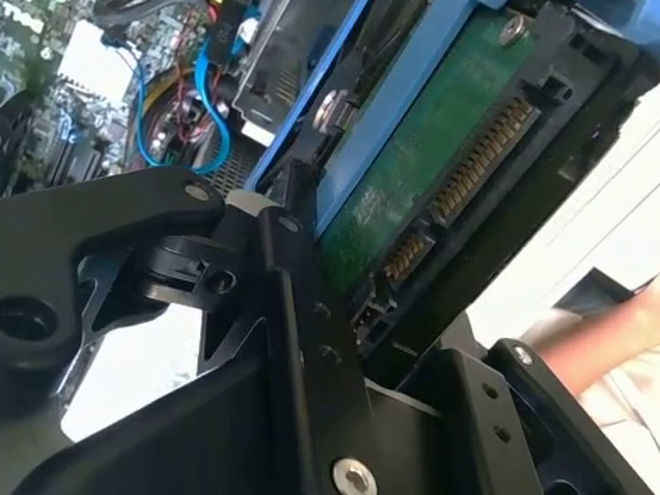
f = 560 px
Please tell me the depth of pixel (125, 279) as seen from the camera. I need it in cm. Its depth is about 10.1 cm.
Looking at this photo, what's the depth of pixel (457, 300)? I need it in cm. About 10.8 cm from the camera.
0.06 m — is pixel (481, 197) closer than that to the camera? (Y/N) N
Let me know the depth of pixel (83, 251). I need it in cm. The depth is 8.1 cm.
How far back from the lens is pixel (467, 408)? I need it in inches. Its depth is about 3.6 in.
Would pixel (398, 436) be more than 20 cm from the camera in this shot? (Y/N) N
